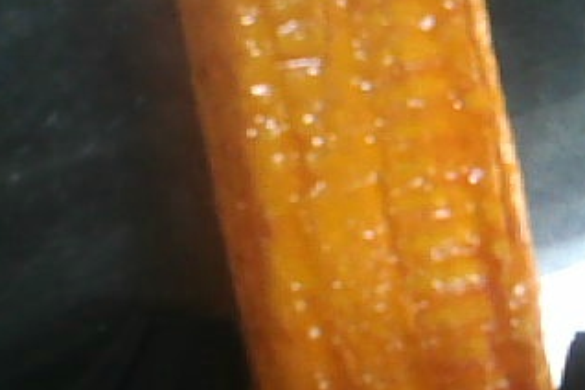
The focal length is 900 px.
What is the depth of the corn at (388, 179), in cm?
10.5
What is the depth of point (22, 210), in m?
0.125
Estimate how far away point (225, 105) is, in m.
0.100
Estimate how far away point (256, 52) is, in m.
0.099
